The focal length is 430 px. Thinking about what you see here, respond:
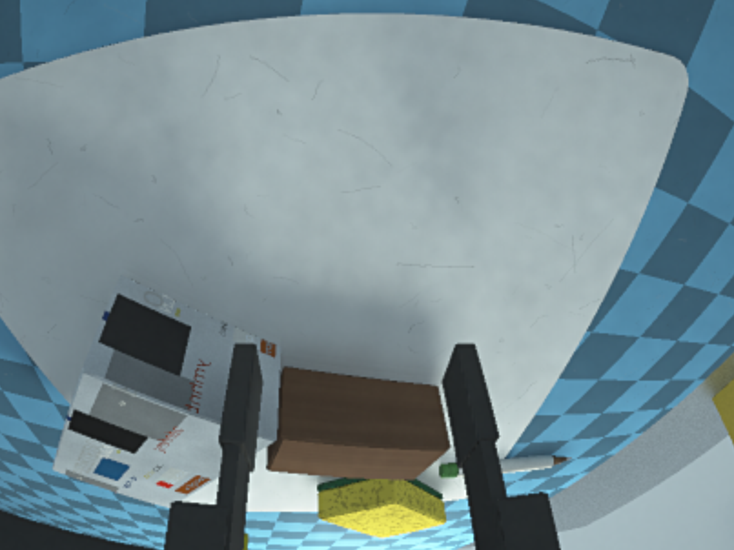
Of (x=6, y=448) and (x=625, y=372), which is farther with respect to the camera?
(x=6, y=448)

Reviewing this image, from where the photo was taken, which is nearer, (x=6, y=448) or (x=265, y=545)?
(x=6, y=448)

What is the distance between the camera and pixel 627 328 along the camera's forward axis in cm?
18.9

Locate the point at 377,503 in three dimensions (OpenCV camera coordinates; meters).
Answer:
(0.009, 0.147, 0.249)

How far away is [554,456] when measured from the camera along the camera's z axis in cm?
28.8

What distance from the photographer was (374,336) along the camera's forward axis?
17.0cm

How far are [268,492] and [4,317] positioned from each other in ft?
0.744

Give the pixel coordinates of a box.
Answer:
(157,397)

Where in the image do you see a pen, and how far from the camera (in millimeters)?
[509,465], 275 millimeters

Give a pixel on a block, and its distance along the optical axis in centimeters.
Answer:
(356, 427), 16.8 centimeters

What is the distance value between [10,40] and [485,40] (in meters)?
0.129

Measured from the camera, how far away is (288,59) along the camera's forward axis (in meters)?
0.096

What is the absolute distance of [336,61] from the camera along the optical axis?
0.320 ft

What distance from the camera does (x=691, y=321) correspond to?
194mm

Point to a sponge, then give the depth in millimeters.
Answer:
(379, 505), 249 millimeters

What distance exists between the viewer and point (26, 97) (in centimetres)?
8.8

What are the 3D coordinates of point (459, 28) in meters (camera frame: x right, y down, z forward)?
(0.024, -0.061, 0.094)

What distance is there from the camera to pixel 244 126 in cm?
10.7

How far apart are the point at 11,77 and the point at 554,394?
0.919ft

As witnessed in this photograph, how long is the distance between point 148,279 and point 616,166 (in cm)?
16.6
